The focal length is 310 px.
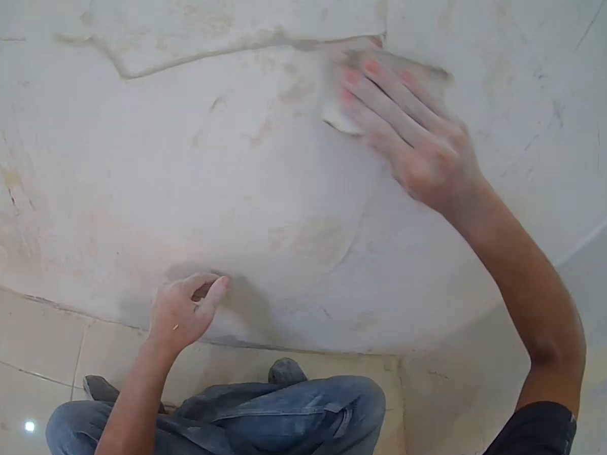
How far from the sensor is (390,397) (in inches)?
30.59

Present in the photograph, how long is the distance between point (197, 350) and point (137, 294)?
209mm

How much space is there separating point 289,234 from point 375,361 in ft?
1.981

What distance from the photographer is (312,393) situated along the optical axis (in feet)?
1.627

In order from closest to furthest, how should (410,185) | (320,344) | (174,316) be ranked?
1. (410,185)
2. (174,316)
3. (320,344)

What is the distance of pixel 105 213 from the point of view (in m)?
0.308

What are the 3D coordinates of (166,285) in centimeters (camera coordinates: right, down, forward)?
(-16.8, 7.2, 35.4)

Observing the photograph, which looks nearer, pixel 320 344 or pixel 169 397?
pixel 169 397

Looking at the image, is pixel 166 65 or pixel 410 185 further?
pixel 410 185

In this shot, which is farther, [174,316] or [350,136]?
[174,316]

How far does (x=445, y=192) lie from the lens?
0.232 m

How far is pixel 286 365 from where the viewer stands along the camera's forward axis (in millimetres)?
585

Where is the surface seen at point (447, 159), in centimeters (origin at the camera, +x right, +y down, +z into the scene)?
(11.1, -5.1, 21.7)

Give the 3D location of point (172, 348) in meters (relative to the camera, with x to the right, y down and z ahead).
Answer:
(-0.153, 0.145, 0.328)

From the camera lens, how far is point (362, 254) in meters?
0.401

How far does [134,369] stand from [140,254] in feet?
0.511

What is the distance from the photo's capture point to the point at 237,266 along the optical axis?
1.346 feet

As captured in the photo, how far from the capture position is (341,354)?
2.452ft

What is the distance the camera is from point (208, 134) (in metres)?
0.248

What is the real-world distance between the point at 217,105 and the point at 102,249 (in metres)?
0.279

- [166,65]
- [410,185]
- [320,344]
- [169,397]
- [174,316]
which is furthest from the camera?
[320,344]

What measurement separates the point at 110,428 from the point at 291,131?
38.2 cm

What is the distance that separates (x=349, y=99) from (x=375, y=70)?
0.102ft
